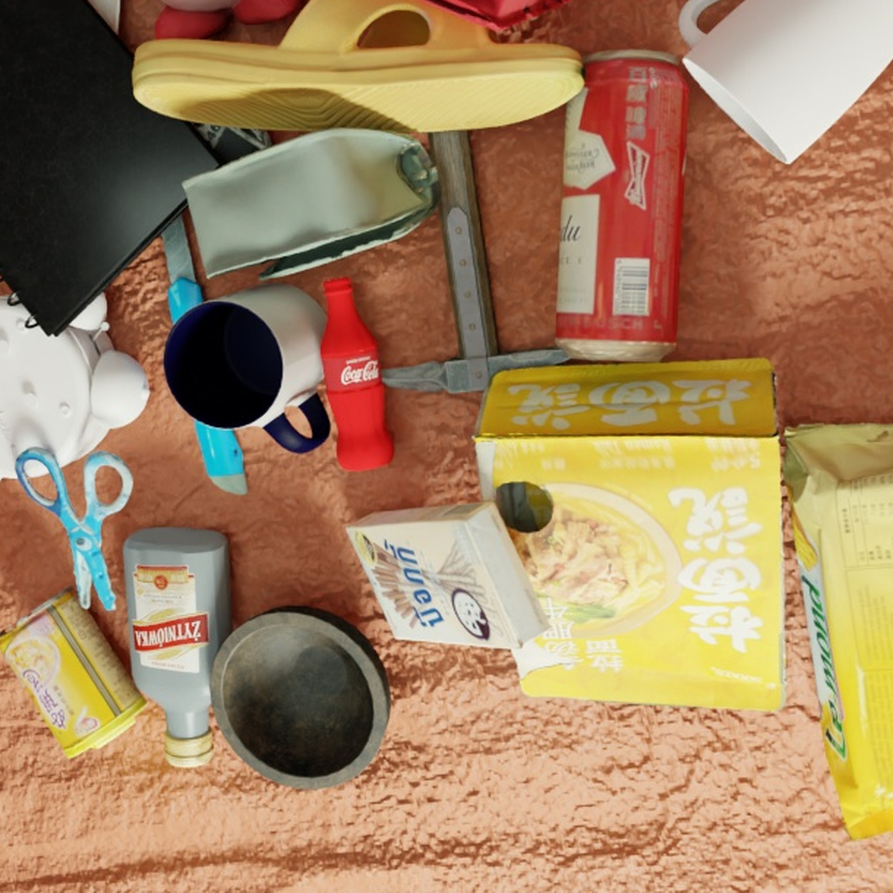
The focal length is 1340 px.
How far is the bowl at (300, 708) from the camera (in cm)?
89.3
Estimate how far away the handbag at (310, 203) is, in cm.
79.4
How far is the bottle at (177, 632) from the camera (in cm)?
92.8
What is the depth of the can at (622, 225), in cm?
75.5
